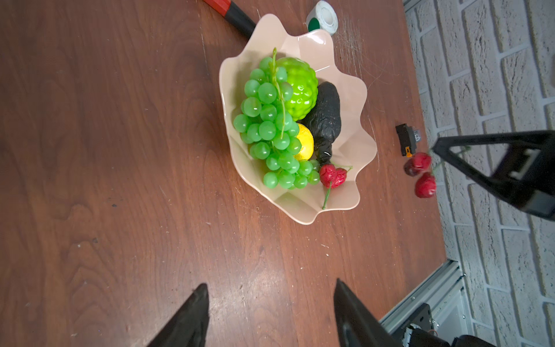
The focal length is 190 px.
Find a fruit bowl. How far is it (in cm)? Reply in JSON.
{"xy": [355, 149], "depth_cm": 32.2}
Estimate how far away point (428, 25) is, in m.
0.561
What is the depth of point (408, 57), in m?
0.558
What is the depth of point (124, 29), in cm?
21.9
